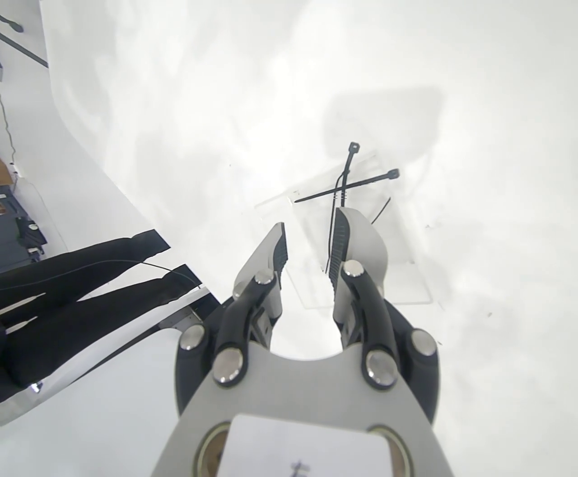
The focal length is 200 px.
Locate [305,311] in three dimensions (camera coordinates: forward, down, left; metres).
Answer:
(0.224, 0.099, 0.001)

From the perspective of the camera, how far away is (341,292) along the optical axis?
0.085 meters

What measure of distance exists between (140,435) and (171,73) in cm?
41.8

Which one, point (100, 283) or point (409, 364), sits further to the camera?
point (100, 283)

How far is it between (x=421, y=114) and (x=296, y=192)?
103 mm

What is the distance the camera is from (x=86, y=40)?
0.220 meters

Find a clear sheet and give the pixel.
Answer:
(404, 278)

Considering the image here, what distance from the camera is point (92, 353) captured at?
288 millimetres

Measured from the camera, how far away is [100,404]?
0.803 ft

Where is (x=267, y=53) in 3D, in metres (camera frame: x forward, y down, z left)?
(0.146, -0.123, 0.028)

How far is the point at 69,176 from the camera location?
6.471ft

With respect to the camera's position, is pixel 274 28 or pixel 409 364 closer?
pixel 409 364

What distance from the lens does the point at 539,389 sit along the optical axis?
0.470ft

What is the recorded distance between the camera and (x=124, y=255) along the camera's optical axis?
33.47 inches

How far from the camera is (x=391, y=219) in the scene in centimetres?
14.9

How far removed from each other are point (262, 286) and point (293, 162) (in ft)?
0.374

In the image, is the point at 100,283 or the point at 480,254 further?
the point at 100,283
